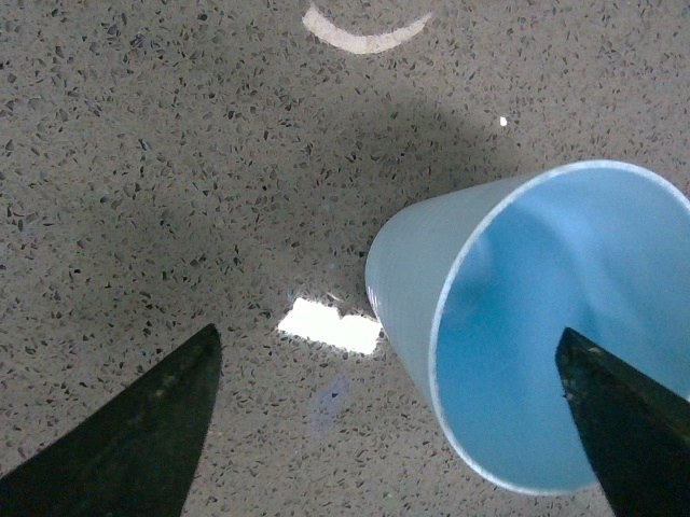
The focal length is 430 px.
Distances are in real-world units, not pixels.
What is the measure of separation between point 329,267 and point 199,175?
0.056 m

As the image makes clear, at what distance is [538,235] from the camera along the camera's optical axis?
0.148 meters

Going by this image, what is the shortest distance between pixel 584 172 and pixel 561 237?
0.051 meters

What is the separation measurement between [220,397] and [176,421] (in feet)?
0.275

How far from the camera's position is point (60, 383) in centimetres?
14.4

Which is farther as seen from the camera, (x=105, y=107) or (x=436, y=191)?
(x=436, y=191)

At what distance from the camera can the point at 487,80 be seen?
16.9 centimetres

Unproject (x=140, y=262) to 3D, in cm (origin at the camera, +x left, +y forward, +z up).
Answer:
(6.9, 14.6, 0.1)

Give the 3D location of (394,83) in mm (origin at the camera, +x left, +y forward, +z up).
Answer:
(-18, 160, 68)

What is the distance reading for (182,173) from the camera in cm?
14.5

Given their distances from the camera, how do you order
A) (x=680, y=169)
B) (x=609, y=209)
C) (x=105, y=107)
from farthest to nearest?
(x=680, y=169) → (x=105, y=107) → (x=609, y=209)

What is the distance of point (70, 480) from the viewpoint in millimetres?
58

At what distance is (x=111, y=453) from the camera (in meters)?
0.062

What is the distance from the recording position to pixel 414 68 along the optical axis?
161 millimetres

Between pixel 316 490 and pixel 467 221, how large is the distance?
0.135m

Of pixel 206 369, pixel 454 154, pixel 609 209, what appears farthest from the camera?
pixel 454 154

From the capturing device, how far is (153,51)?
13.8cm

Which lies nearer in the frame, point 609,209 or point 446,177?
point 609,209

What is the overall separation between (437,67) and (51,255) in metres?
0.151

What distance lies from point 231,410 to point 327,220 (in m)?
0.080

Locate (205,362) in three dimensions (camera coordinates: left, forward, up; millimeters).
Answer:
(29, 90, -20)

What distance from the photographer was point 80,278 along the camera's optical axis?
5.57 inches

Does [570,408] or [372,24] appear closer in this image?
[570,408]

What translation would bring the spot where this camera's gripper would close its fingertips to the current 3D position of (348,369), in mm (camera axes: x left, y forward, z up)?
(9, 69, -23)

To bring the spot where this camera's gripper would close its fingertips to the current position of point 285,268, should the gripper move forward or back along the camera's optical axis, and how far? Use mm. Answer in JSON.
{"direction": "forward", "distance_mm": 57}

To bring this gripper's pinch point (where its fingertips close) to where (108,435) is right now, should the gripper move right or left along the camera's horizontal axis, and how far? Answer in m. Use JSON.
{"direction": "left", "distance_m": 0.047}

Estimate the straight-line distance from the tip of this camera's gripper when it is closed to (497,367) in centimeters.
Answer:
6.2
